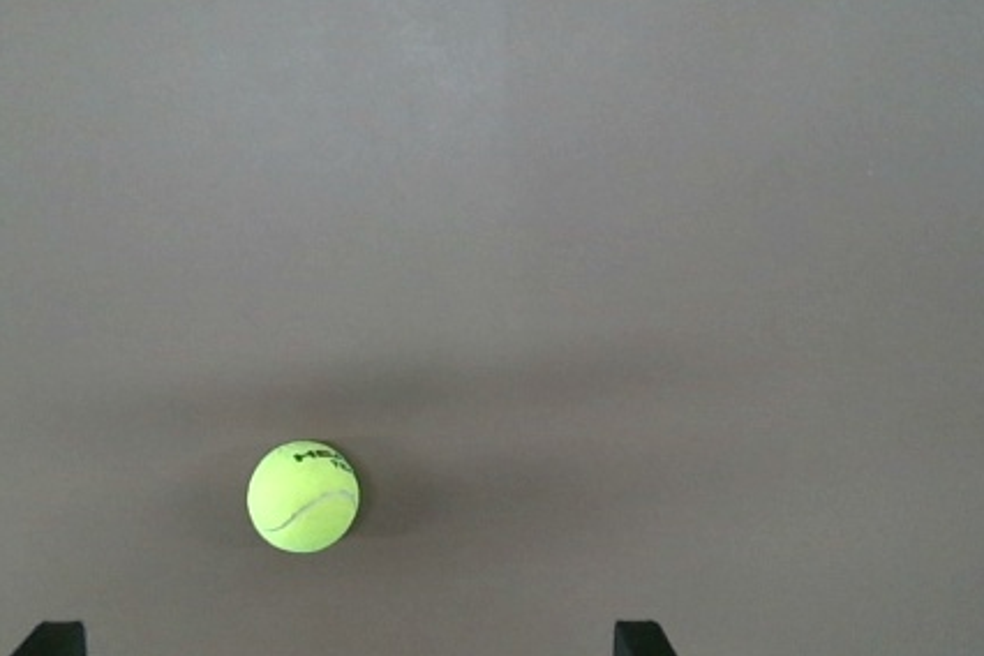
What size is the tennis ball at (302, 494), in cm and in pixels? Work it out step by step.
Real span ≈ 6.6 cm
Opposite edges: (302, 442), (302, 550)
Apparent span = 550 − 442 = 108 px
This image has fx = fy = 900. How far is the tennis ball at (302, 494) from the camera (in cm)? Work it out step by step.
Distance from the camera = focal length × real span ÷ apparent span = 900 × 6.6 ÷ 108 = 55.0 cm
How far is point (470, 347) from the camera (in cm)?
56.6
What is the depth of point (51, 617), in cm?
58.8
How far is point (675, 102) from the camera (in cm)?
54.6
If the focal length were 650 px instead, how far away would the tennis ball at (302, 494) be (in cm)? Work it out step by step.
Distance from the camera = focal length × real span ÷ apparent span = 650 × 6.6 ÷ 108 = 39.7 cm
